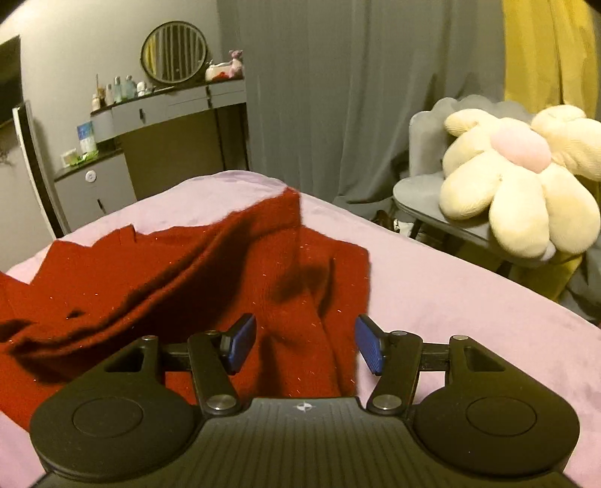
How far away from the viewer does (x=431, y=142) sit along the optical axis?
2.325 feet

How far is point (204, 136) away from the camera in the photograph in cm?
169.6

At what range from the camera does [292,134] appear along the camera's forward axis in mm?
1291

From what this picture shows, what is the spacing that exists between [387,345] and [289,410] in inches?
1.93

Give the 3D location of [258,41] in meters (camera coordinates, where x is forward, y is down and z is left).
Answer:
(1.141, -1.118, 0.251)

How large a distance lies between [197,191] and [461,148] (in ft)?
2.059

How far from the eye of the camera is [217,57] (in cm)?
146.0

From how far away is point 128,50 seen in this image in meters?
1.044

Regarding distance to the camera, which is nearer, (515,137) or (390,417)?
(390,417)

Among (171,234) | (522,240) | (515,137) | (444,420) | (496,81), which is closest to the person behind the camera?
(444,420)

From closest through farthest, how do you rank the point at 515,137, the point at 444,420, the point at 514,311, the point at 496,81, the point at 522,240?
1. the point at 444,420
2. the point at 514,311
3. the point at 522,240
4. the point at 515,137
5. the point at 496,81

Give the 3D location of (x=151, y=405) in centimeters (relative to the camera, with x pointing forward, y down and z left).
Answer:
(4.9, 3.5, 3.5)

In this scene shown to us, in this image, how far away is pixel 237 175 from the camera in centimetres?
59.7

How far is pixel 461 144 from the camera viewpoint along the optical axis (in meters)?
0.590

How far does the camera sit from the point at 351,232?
374mm

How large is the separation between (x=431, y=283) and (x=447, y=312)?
0.150ft

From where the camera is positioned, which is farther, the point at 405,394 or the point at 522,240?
the point at 522,240

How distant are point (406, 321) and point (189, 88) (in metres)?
1.488

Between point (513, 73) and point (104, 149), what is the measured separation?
183.0 cm

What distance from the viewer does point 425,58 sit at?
2.265 feet

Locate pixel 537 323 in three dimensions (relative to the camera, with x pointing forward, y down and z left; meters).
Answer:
(0.209, 0.073, -0.242)

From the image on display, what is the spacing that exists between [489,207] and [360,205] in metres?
0.718
